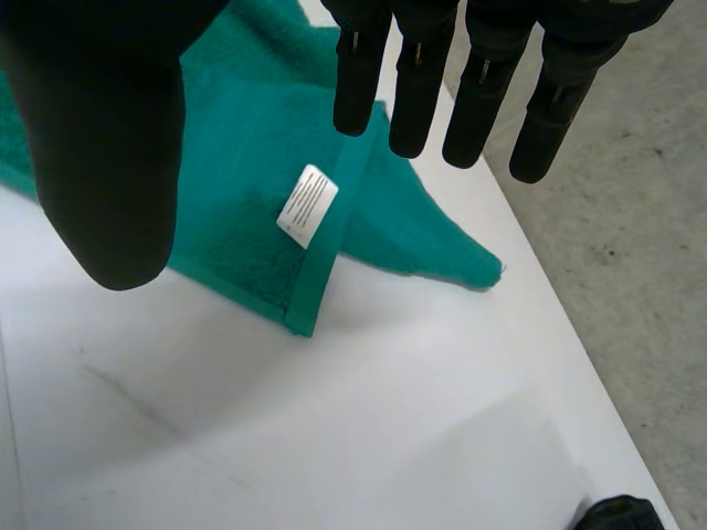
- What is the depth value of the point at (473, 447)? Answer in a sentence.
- The distance from the camera to the point at (473, 447) is 11.3 inches.
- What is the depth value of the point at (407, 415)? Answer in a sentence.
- The distance from the camera to the point at (407, 415) is 10.3 inches.
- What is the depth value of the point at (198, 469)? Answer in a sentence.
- The distance from the camera to the point at (198, 469) is 6.9 inches.
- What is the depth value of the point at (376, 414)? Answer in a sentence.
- The distance from the camera to the point at (376, 414) is 9.7 inches.
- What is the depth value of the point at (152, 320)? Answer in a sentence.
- The distance from the camera to the point at (152, 320) is 7.6 inches.
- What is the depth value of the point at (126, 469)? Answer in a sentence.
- The distance from the camera to the point at (126, 469) is 6.4 inches.
